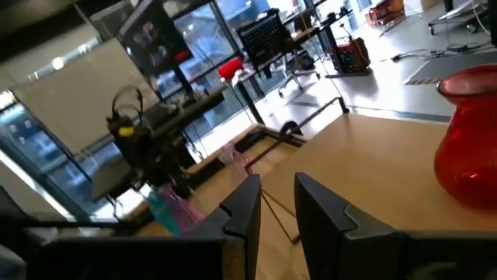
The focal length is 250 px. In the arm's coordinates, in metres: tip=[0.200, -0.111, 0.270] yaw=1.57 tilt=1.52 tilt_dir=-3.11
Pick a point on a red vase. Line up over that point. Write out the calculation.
Red vase: at (467, 152)
Going straight down, the gripper lands: below the picture
Gap right in the picture ~ 0.122 m
Gap up in the picture ~ 0.077 m
Picture right, in the arm's axes = (cos(yaw), sin(yaw)) = (cos(1.57), sin(1.57)) = (0.001, 1.000)
Picture up, in the arm's axes = (-sin(yaw), cos(yaw)) = (-1.000, 0.001)
Move = gap right * picture right + gap up * picture up = 0.122 * (0.001, 1.000) + 0.077 * (-1.000, 0.001) = (-0.077, 0.122) m
Goal = tip + move = (0.200, -0.111) + (-0.077, 0.122) = (0.123, 0.011) m
Length of the move = sqrt((-0.077)**2 + 0.122**2) = 0.144 m
Lined up before moving (within 0.02 m)? 0.144 >= 0.02, so no
